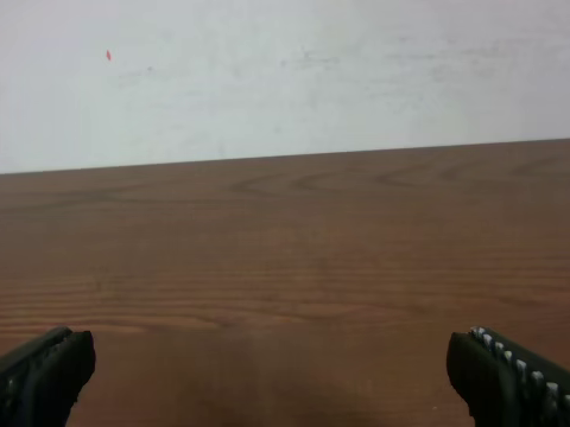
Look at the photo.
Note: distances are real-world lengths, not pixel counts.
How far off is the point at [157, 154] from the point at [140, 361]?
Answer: ~38.4 centimetres
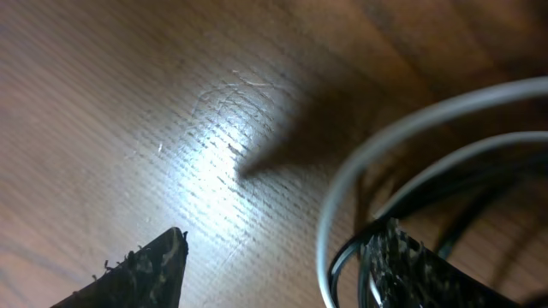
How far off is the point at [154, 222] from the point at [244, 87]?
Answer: ~8.2 centimetres
